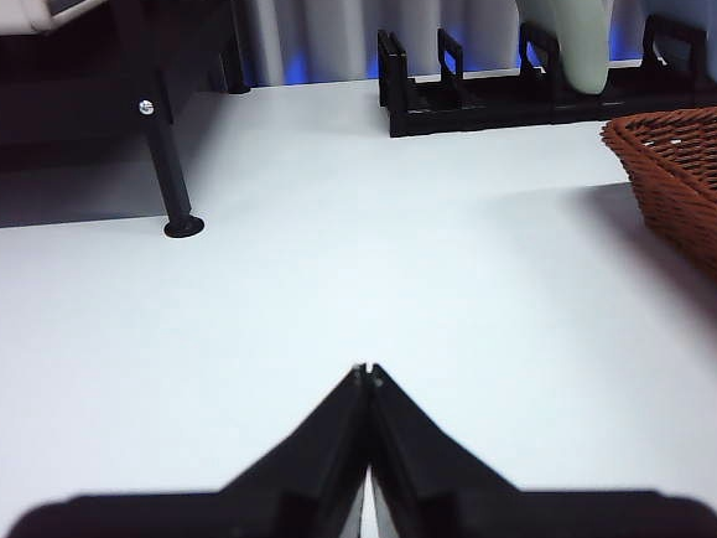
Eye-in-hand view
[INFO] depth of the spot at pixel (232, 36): 0.687 meters.
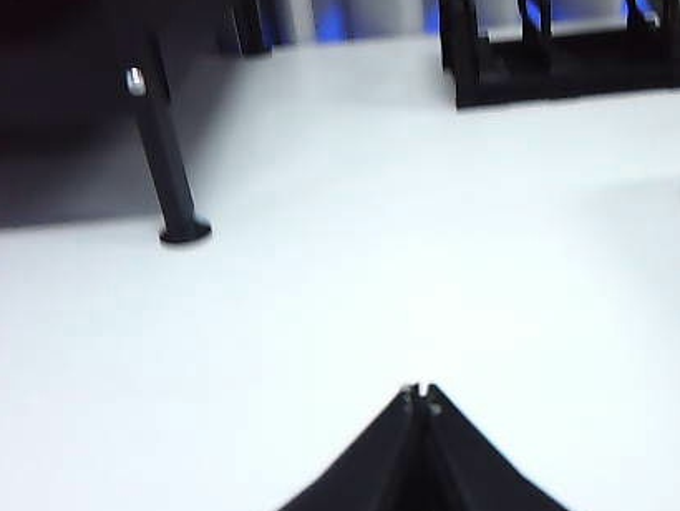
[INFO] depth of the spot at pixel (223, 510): 0.265 meters.
